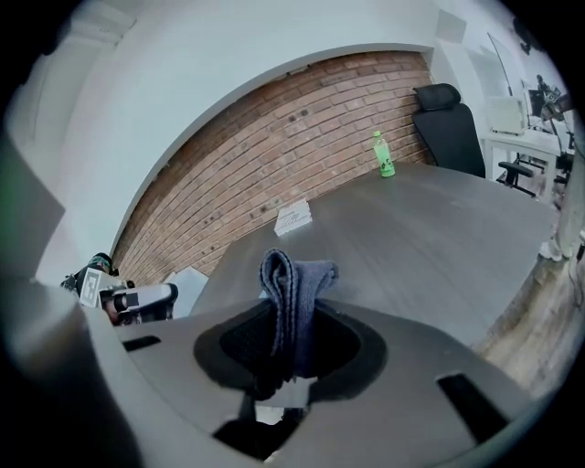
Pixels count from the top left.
What's the camera's distance to pixel x=391, y=301?
(A) 19 cm (B) 6 cm (C) 4 cm (D) 11 cm
=> (A) 19 cm
What's the camera's distance to pixel x=279, y=302?
(A) 1 cm (B) 9 cm (C) 5 cm (D) 2 cm
=> (B) 9 cm
What's the camera's distance to pixel x=341, y=268?
(A) 73 cm (B) 30 cm (C) 20 cm (D) 47 cm
=> (B) 30 cm
What's the camera's distance to pixel x=279, y=340?
(A) 5 cm (B) 15 cm (C) 9 cm (D) 26 cm
=> (C) 9 cm
What's the camera's distance to pixel x=348, y=170?
(A) 34 cm (B) 150 cm (C) 71 cm (D) 317 cm
=> (C) 71 cm
